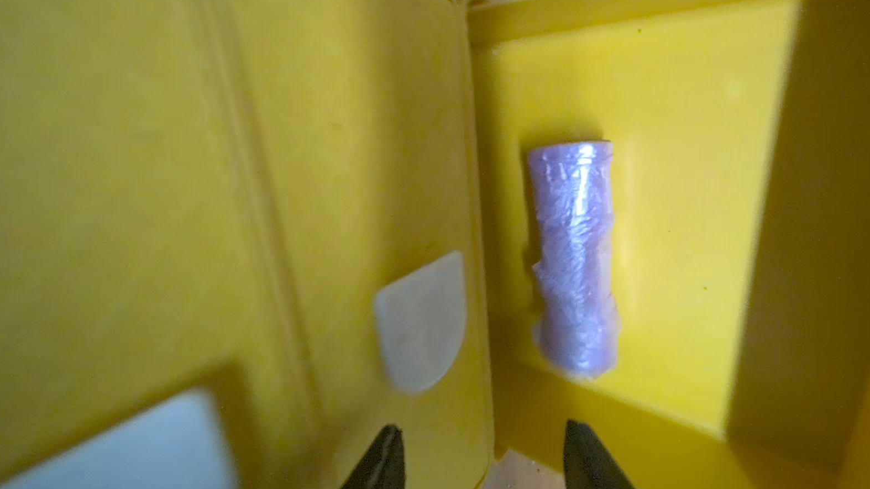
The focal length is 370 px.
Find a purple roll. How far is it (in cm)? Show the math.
Location: (577, 332)
Edges: (570, 143), (579, 374)
Size in the image = √((579 − 570)² + (374 − 143)²) = 231 px
Actual size ≈ 9.8 cm
Depth = focal length × actual size ÷ size in the image = 370 × 9.8 ÷ 231 = 15.7 cm
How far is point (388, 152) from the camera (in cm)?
10.6
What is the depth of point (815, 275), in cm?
14.2
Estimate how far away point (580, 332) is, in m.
0.166
